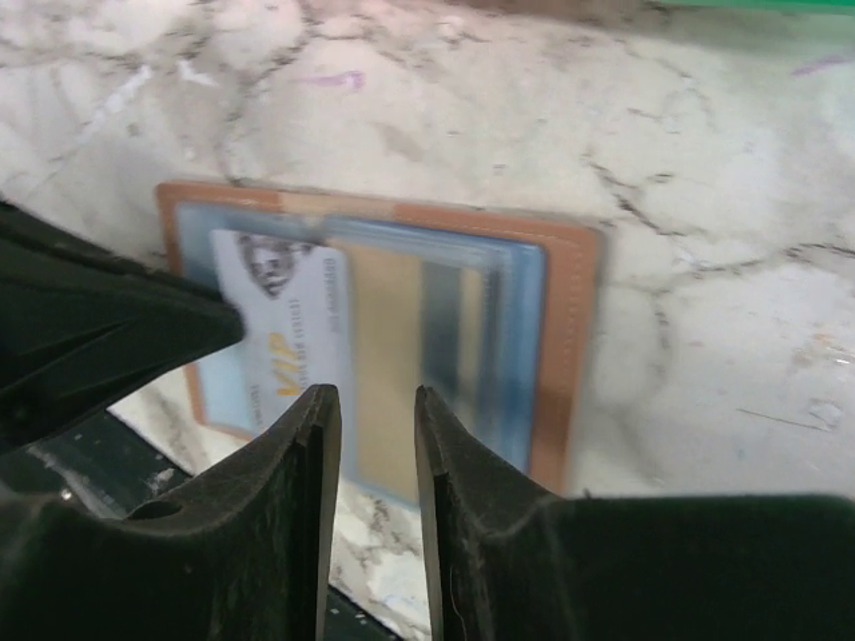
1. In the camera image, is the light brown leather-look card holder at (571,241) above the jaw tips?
Yes.
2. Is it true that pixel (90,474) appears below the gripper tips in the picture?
Yes.
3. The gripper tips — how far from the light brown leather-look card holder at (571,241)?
2.5 inches.
